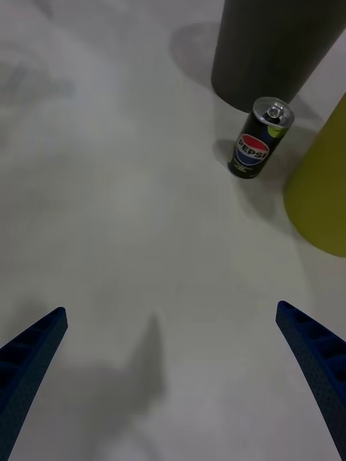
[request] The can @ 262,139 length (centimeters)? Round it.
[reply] 11 centimeters
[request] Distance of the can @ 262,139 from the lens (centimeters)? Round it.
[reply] 35 centimeters
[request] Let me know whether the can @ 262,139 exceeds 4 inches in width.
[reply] no
